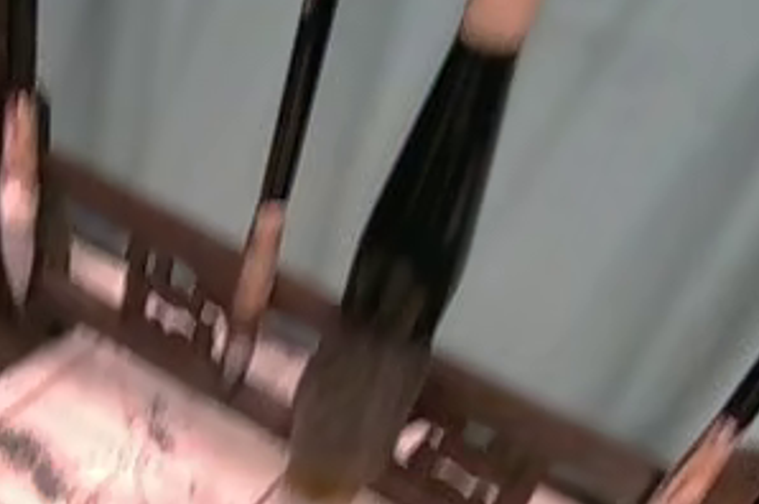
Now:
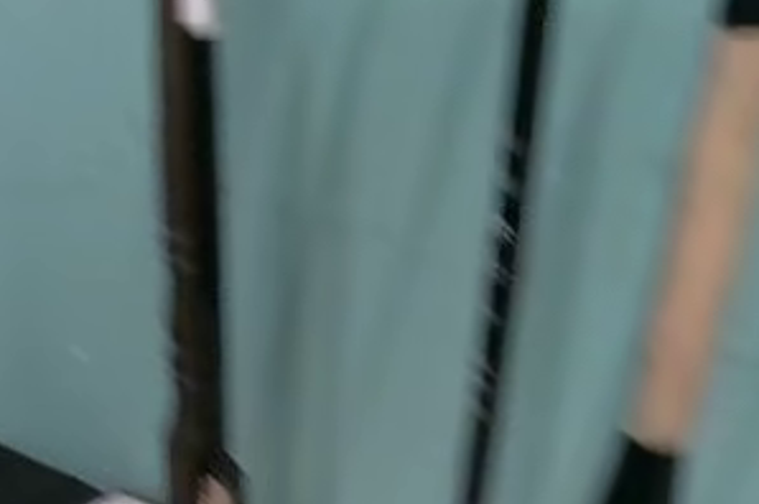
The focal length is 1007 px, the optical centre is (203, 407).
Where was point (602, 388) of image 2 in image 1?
[430, 49]
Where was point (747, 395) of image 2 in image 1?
[570, 64]
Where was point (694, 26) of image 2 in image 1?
out of view
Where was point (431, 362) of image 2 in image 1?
[259, 11]
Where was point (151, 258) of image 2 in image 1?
out of view
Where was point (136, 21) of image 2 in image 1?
out of view
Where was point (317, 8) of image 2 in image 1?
out of view
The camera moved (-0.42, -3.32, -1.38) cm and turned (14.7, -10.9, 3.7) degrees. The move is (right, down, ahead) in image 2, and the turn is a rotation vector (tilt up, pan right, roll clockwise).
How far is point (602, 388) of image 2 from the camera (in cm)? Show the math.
In image 1: (430, 49)
Lens distortion: small
Without the rotation = (430, 49) rotated by (-14.7, 10.9, -3.7) degrees = (607, 289)
Parallax in y = 289 - 388 = -99 px
Pixels from centre = 289 - 407 = -118 px
Depth = (focal length * move down - pixels from centre * move ahead) / parallax = (1007 * (-3.32) - (-118) * (-1.38)) / (-99) = (-3343.24 - 162.84) / (-99) = -3506.08 / (-99) = 35.4 cm
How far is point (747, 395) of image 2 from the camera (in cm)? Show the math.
In image 1: (570, 64)
Lens distortion: small
Without the rotation = (570, 64) rotated by (-14.7, 10.9, -3.7) degrees = (761, 288)
Parallax in y = 288 - 395 = -107 px
Pixels from centre = 288 - 407 = -119 px
Depth = (focal length * move down - pixels from centre * move ahead) / parallax = (1007 * (-3.32) - (-119) * (-1.38)) / (-107) = (-3343.24 - 164.22) / (-107) = -3507.46 / (-107) = 32.8 cm
